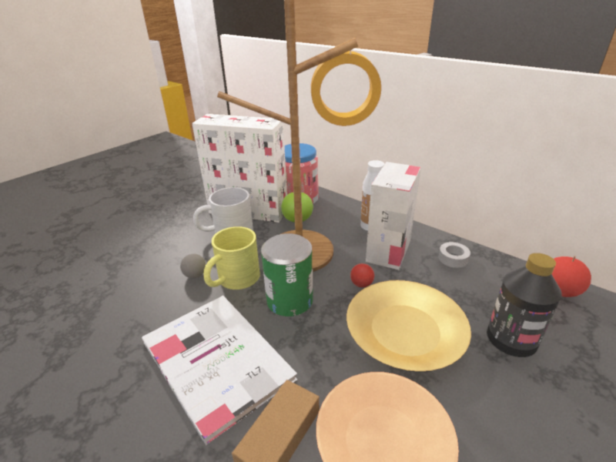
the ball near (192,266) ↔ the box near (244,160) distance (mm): 237
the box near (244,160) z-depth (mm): 772
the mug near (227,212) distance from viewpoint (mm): 738
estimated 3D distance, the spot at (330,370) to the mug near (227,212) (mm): 358
